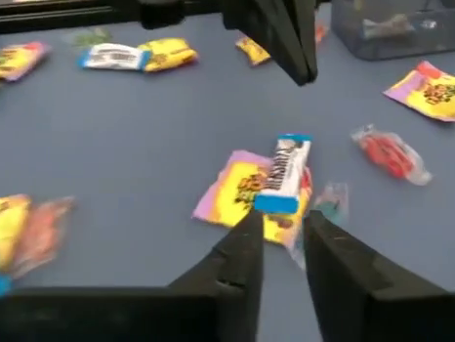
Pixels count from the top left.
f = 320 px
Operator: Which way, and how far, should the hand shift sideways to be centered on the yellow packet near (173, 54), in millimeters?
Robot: left: 117 millimeters
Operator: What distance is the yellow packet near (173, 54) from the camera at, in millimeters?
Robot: 399 millimeters
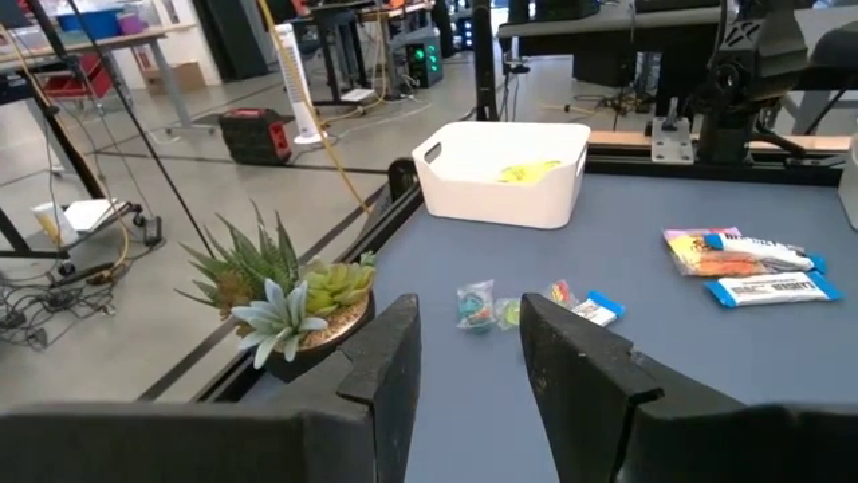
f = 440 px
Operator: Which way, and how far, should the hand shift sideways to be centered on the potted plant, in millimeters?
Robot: left: 99 millimeters
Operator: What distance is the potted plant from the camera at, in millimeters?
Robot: 281 millimeters
